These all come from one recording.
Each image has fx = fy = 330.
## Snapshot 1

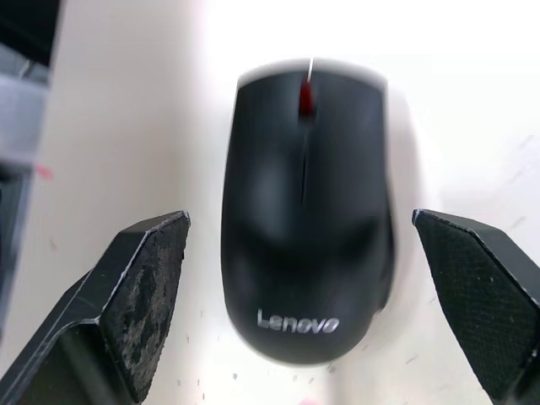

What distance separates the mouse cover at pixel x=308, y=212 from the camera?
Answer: 10.4 centimetres
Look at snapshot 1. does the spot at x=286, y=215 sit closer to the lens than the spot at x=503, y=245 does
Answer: no
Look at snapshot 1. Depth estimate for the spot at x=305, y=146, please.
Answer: 10.9 centimetres
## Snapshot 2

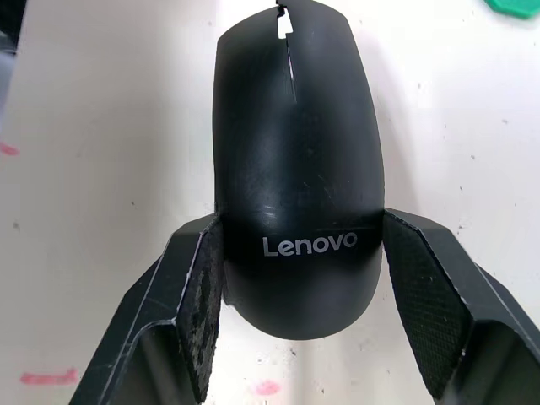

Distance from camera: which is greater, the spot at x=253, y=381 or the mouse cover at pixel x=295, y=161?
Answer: the spot at x=253, y=381
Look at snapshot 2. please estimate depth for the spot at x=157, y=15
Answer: 15.9 centimetres
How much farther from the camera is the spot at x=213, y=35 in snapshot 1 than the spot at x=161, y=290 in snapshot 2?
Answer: 10.0 centimetres
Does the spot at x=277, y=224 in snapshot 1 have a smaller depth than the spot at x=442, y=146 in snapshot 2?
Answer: yes
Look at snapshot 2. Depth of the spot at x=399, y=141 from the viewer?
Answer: 15.6 centimetres
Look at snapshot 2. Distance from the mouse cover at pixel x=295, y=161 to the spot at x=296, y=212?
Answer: 1.4 centimetres
